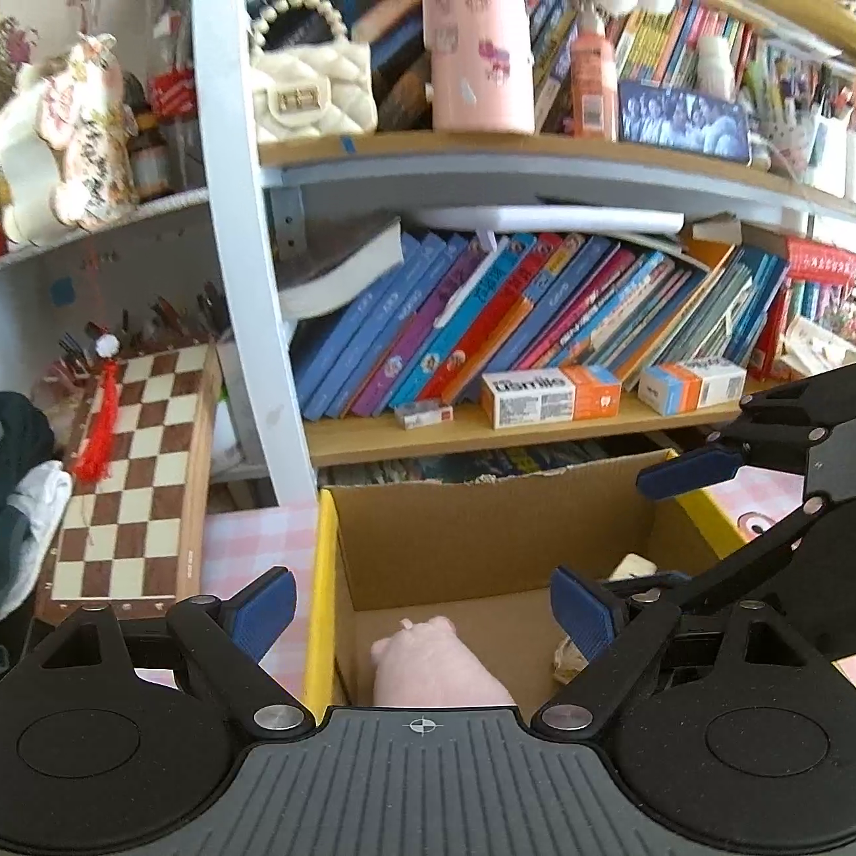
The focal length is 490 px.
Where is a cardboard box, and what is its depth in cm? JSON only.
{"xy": [535, 396], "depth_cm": 48.7}
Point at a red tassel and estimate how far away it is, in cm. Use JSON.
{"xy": [92, 465], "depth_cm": 36.1}
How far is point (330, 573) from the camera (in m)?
0.256
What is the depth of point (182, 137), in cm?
38.2
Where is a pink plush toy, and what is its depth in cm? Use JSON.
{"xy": [425, 667], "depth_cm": 23.5}
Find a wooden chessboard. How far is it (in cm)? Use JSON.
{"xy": [125, 548], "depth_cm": 32.7}
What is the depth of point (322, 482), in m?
0.511
